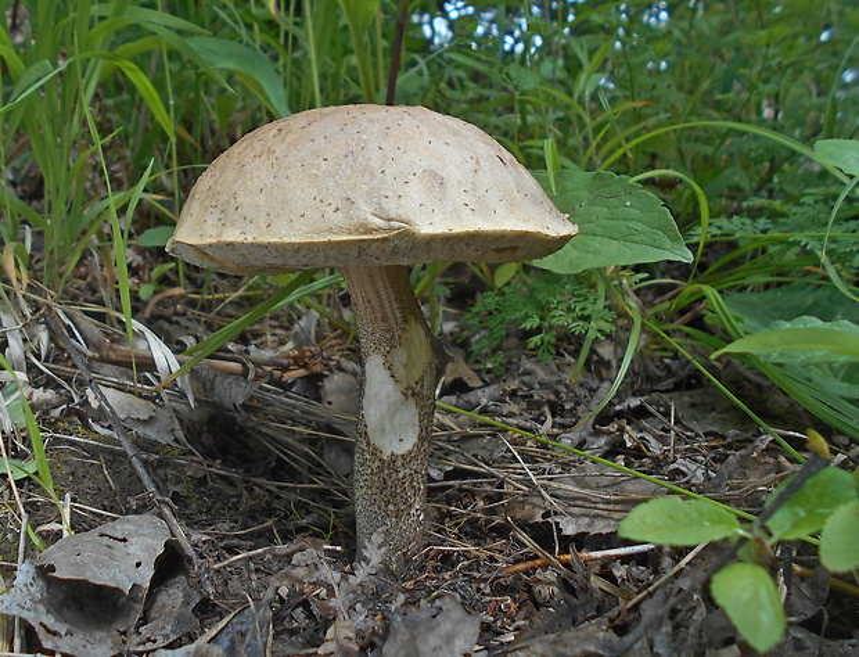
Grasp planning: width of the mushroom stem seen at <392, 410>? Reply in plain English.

0.022 metres

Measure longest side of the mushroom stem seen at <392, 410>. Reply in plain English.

It measures roughly 0.091 metres.

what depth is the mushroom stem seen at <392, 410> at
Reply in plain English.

The mushroom stem seen at <392, 410> sits about 0.227 metres away.

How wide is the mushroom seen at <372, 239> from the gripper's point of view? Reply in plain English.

Something like 0.112 metres.

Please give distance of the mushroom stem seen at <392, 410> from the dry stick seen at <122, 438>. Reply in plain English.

About 0.085 metres.

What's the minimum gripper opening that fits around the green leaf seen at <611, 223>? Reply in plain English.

Around 0.029 metres, I'd say.

